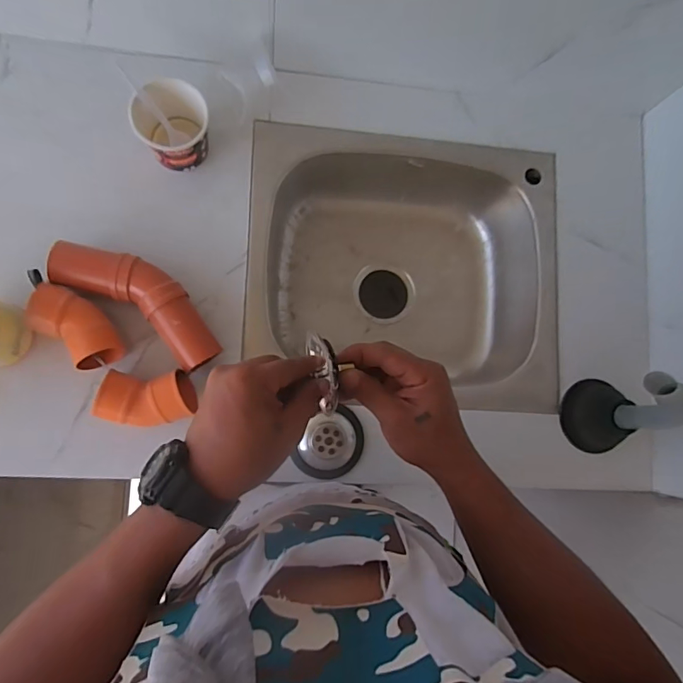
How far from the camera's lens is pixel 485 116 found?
75.1cm

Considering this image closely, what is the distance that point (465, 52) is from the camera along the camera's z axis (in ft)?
2.380

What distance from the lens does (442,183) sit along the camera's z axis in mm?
818

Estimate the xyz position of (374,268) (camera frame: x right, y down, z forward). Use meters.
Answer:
(0.057, -0.129, 0.850)

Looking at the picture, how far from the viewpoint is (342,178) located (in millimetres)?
822

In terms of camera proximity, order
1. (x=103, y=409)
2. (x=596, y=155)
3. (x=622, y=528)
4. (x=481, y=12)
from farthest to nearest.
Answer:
(x=596, y=155) > (x=622, y=528) > (x=481, y=12) > (x=103, y=409)

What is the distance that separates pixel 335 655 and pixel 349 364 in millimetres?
214

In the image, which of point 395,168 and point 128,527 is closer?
point 128,527

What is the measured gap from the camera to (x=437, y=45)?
2.391ft

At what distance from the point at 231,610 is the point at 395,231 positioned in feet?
2.370

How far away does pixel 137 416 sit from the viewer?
56.2 centimetres

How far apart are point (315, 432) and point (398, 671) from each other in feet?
1.264

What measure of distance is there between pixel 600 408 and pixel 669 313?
0.621 ft

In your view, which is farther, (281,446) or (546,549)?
(546,549)

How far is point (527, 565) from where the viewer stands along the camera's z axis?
15.16 inches

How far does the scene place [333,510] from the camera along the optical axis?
37.4 cm

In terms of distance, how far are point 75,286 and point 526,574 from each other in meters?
0.584

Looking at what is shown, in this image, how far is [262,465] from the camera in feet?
1.083

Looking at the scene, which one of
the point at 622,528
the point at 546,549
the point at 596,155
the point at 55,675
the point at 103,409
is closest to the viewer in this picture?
the point at 55,675

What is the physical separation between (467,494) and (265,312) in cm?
38.6

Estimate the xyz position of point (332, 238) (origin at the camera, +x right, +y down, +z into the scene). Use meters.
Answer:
(-0.019, -0.180, 0.836)

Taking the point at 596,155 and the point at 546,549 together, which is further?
the point at 596,155

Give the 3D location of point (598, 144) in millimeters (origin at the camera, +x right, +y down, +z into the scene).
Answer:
(487, -372, 931)
